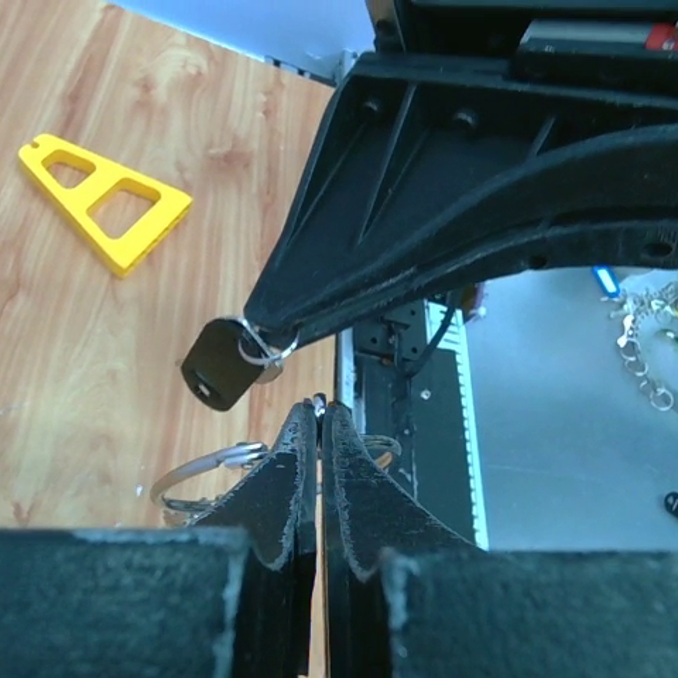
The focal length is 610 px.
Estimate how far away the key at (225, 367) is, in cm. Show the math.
Physical size ≈ 2.1 cm
Edges: (197, 339), (247, 389)
Size in the image = √((247 - 197)² + (389 - 339)²) = 71 px
Depth = focal length × physical size / size in the image = 610 × 2.1 / 71 = 18.0 cm
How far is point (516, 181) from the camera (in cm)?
14.6
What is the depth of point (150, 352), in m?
0.45
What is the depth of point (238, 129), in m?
0.60
